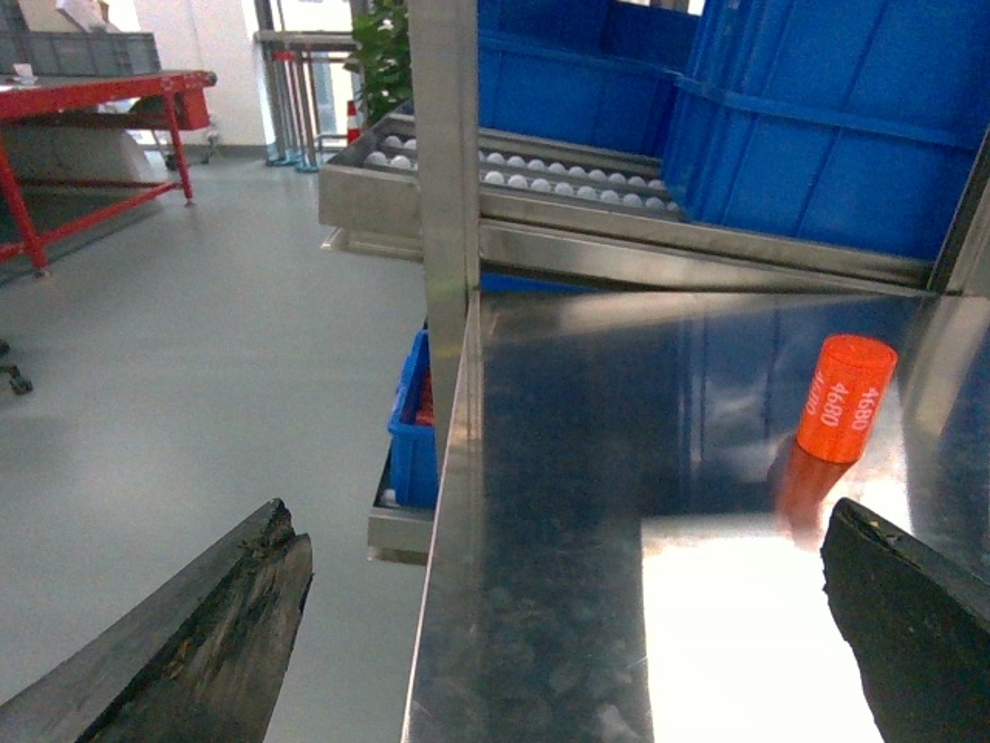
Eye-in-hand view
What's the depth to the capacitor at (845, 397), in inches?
17.0 inches
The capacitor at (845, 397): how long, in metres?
0.094 metres
